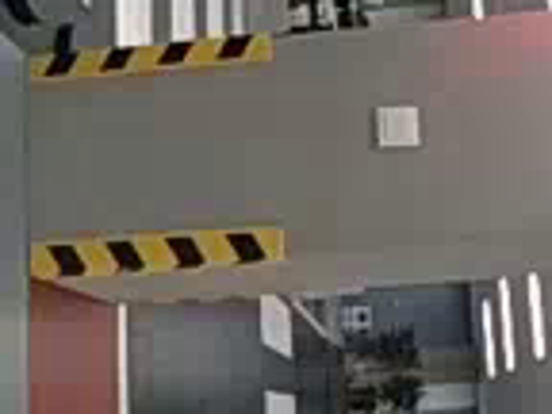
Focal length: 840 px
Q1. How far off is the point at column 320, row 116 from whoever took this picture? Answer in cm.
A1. 257.8

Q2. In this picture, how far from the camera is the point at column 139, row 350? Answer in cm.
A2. 379.5

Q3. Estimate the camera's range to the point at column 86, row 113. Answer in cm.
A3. 270.3

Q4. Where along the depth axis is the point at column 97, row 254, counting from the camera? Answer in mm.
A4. 2600

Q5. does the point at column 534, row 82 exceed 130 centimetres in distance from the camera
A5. yep

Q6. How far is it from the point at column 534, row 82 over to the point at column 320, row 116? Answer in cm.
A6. 64.9

